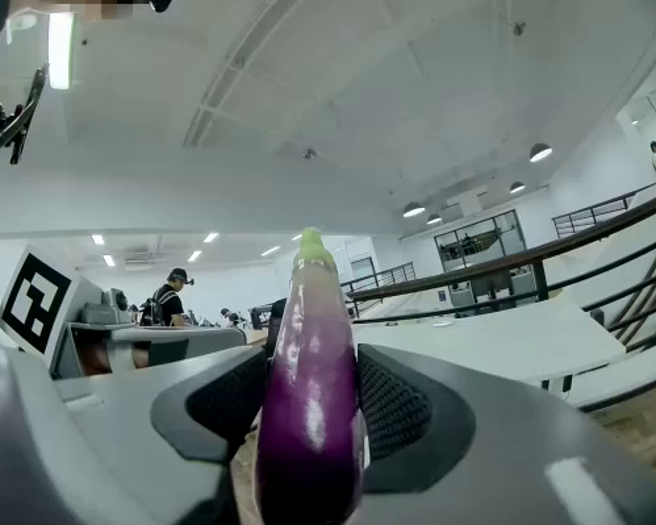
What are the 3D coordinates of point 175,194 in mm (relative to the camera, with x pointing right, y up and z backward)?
(-1961, 869, -2065)

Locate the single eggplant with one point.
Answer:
(308, 417)

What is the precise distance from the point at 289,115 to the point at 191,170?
164.3cm

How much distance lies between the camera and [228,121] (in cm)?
217.8

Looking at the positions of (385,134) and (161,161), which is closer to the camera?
(161,161)

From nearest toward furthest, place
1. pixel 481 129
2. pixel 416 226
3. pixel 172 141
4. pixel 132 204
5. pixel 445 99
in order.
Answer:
pixel 132 204 → pixel 172 141 → pixel 445 99 → pixel 481 129 → pixel 416 226

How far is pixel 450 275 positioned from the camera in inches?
44.64

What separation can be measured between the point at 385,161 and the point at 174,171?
4.175 m

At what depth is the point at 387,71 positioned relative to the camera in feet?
6.906

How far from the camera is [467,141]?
3840 millimetres

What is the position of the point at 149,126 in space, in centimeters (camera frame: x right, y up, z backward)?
(-225.5, 170.7, -163.1)

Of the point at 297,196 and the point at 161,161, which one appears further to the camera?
the point at 297,196

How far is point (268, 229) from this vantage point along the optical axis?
313.2cm

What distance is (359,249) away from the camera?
6035 mm

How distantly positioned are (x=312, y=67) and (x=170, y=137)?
82.45 inches

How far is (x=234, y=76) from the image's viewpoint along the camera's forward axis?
1.520 m

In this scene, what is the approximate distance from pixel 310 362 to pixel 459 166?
6742mm

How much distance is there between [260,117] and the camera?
235.3 centimetres
